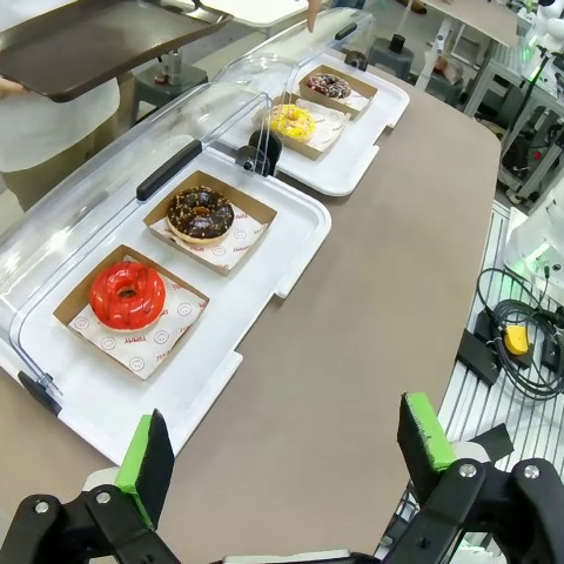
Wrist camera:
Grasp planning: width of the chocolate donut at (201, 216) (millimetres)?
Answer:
I'd estimate 88 mm.
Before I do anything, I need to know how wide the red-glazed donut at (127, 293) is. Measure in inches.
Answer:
Probably around 3.6 in.
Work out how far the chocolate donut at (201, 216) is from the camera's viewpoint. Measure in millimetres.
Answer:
Its depth is about 577 mm.
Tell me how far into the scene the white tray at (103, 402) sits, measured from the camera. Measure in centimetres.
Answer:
45.1 cm, roughly.
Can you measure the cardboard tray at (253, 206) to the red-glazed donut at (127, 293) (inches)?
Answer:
Roughly 8.9 in in a straight line.
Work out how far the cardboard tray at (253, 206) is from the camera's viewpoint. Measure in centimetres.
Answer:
Approximately 60.9 cm.
